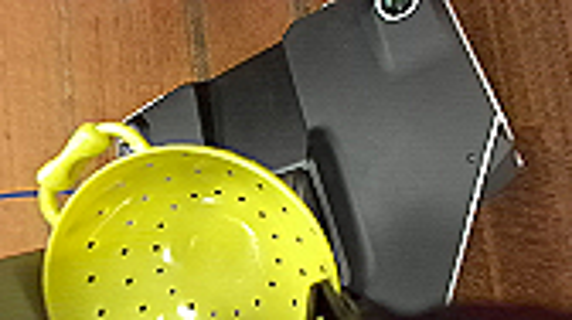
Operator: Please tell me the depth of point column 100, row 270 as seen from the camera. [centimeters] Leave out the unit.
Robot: 14.5
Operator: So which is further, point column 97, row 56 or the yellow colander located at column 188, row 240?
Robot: point column 97, row 56
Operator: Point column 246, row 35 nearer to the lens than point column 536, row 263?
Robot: No.
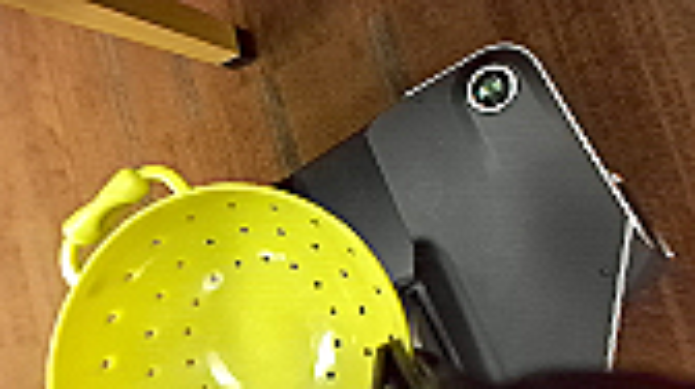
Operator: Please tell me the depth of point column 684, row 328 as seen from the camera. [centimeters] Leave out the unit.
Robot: 58.4
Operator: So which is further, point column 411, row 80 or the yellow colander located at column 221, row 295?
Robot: point column 411, row 80
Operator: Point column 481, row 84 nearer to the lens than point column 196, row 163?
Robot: Yes.
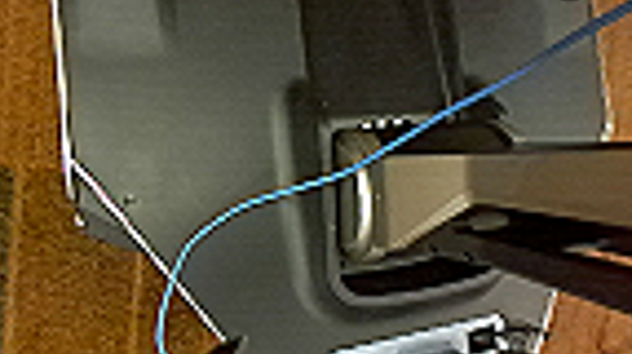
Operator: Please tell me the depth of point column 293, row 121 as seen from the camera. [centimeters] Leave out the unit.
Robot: 38.6
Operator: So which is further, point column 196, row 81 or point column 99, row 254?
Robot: point column 99, row 254
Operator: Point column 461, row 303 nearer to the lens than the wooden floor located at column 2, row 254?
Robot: Yes.
